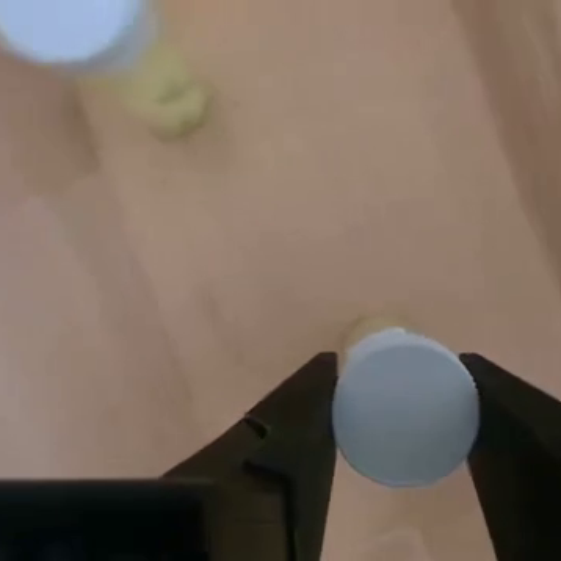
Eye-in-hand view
Question: Which way could the bottle @ 93,38 slide in the image and risk hitting the white cap @ 406,409, left or right?
A. left B. right
Answer: B.

Question: If a cloth were dragged sideways across the view toward the left, which would be the final one it met, the white cap @ 406,409 or the bottle @ 93,38?
A. the white cap B. the bottle
Answer: B.

Question: Taking the top-left corner as the origin, which would have the minimum y pixel coordinate, the white cap @ 406,409 or the bottle @ 93,38?
A. the white cap B. the bottle
Answer: B.

